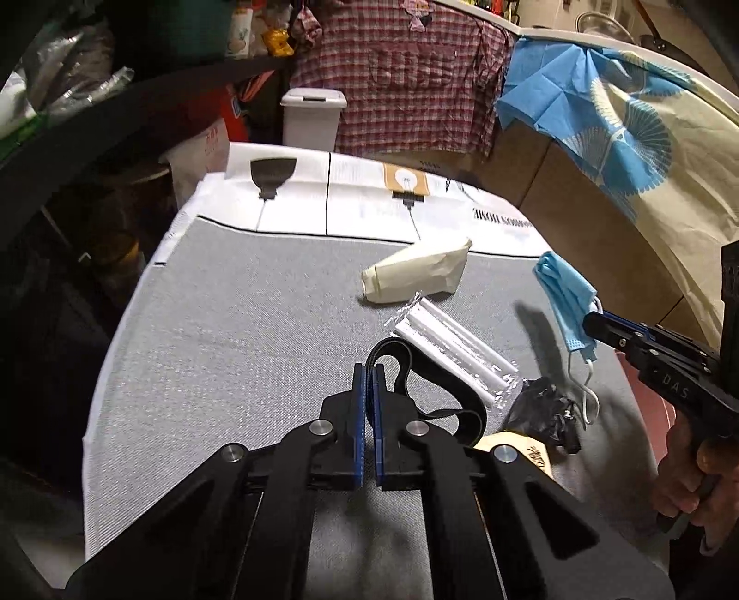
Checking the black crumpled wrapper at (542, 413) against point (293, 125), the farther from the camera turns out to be point (293, 125).
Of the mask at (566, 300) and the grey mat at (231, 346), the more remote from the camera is the mask.
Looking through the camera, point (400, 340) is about 13 cm away.
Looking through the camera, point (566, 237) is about 63 cm away.
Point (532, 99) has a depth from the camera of 56 cm.
